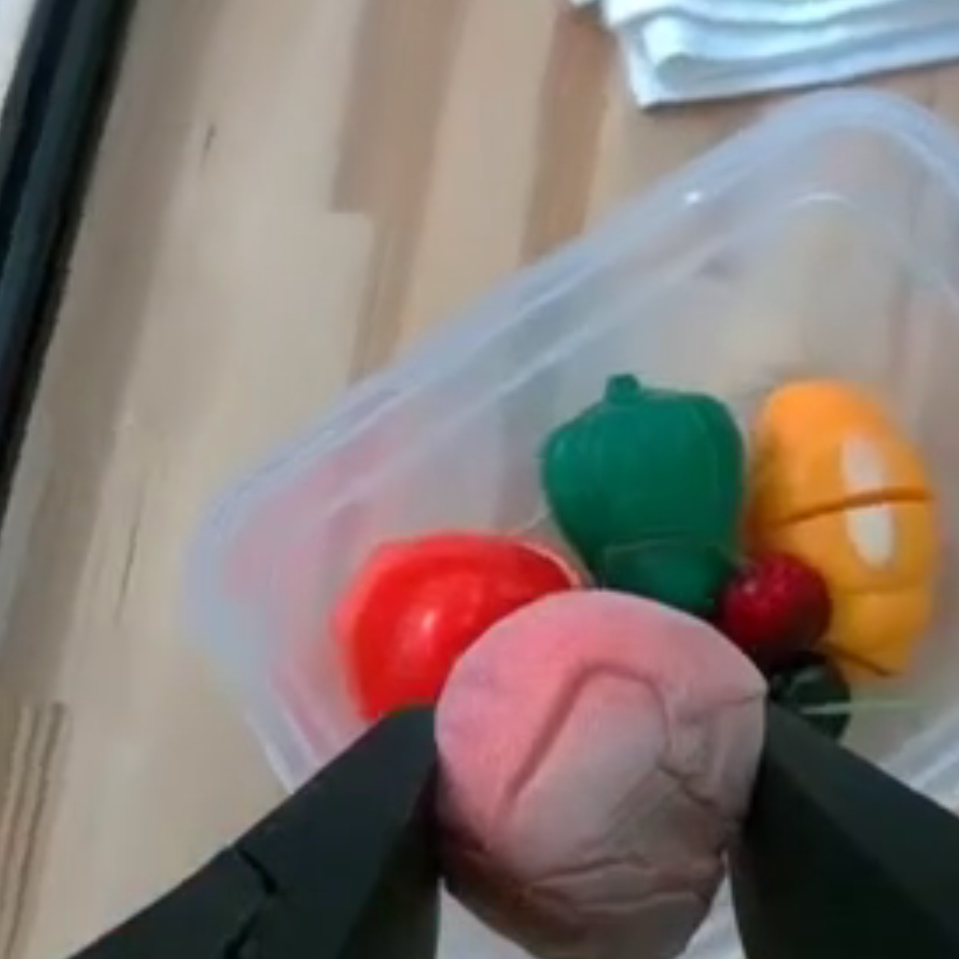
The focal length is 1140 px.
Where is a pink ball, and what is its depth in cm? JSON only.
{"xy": [603, 694], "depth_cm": 9.1}
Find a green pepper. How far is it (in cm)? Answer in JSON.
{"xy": [642, 463], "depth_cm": 25.1}
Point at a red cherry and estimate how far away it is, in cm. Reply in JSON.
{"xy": [775, 614], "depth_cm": 24.9}
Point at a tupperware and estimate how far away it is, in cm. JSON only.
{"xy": [834, 253], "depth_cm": 30.1}
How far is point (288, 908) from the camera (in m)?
0.07
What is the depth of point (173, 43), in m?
0.33
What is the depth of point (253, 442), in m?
0.30
